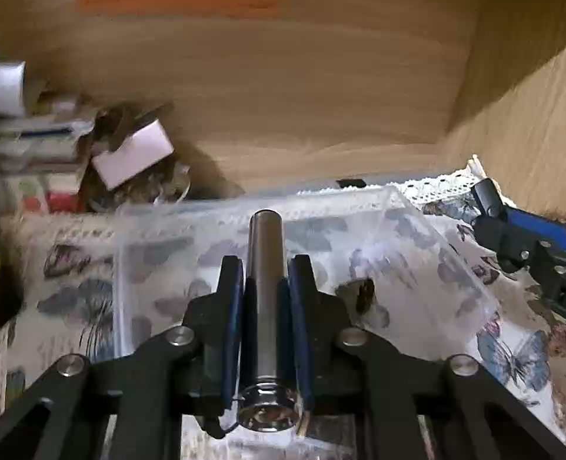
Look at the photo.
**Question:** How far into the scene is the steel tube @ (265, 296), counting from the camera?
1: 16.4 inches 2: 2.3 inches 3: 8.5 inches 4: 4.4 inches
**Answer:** 4

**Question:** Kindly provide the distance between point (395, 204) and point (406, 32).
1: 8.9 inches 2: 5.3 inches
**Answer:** 1

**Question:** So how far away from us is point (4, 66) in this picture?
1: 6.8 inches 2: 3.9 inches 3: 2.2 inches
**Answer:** 1

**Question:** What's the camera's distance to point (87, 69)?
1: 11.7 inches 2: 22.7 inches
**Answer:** 1

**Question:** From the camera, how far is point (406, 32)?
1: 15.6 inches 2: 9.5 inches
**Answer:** 1

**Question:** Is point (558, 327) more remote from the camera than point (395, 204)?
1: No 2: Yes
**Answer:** 1

